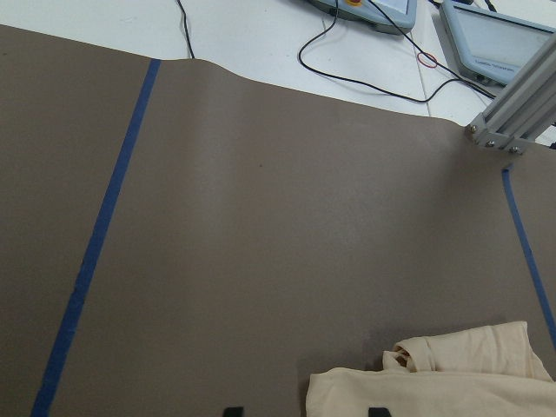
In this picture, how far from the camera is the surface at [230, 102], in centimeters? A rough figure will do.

41

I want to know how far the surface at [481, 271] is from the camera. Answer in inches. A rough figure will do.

15

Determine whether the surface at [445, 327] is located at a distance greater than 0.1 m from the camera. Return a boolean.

True

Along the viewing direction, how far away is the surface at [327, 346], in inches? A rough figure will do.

12

